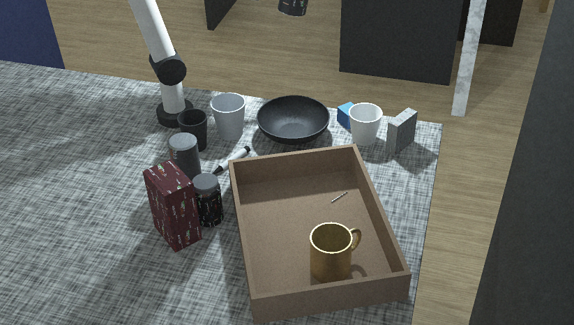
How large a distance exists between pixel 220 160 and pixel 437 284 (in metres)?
1.08

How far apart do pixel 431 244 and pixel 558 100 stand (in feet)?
4.38

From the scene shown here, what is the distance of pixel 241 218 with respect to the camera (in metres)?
1.29

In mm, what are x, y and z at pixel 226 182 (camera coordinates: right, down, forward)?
(-143, 47, 1495)

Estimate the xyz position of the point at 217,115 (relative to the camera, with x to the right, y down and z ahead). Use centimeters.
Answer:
(-17.2, -11.6, 156.4)

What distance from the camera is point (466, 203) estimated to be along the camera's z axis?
8.426ft

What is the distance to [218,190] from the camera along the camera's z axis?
133.4 centimetres

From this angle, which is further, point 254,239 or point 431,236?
point 431,236

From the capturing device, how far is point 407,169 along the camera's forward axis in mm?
1515

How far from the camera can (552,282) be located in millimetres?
935

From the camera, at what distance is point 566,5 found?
1220 mm

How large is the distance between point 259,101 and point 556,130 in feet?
2.79

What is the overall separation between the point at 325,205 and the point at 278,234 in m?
0.14

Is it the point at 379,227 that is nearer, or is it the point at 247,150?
the point at 379,227

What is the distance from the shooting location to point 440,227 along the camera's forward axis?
247.0 cm

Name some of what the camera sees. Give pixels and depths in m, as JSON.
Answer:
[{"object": "cup", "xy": [365, 129], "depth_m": 1.544}, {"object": "mug", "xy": [332, 242], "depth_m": 1.287}, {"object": "can", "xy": [185, 153], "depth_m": 1.408}, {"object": "bowl", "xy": [293, 119], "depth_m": 1.671}]

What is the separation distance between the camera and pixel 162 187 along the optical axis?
4.081 feet

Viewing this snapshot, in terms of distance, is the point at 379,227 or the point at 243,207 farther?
the point at 243,207
